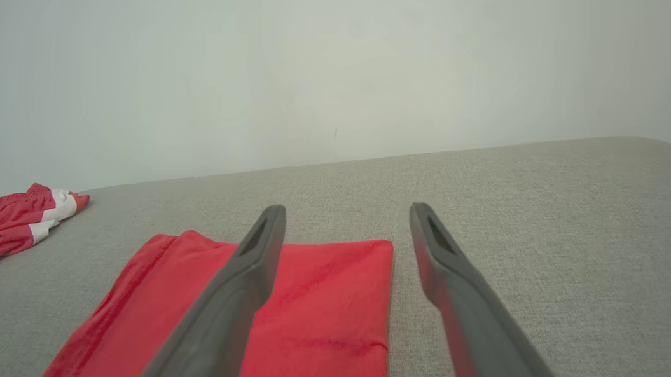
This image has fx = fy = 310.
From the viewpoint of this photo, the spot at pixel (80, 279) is 323 mm away.
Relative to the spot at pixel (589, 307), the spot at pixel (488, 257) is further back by 51 mm.
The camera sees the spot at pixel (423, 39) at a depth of 510 mm.
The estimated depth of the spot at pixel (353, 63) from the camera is 549 mm.
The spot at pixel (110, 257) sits 344 mm from the camera.
